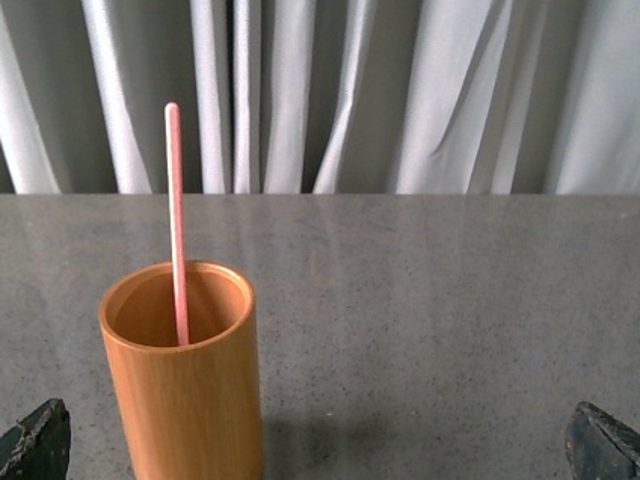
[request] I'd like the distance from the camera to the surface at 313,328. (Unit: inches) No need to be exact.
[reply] About 19 in
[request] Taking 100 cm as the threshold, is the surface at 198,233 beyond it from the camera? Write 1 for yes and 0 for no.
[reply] 0
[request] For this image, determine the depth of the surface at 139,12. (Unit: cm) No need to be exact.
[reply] About 62 cm
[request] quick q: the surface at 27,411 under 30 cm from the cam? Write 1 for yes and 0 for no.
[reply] 0
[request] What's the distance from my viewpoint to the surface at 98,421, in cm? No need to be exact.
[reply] About 40 cm
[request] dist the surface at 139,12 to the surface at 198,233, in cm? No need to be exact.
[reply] About 23 cm
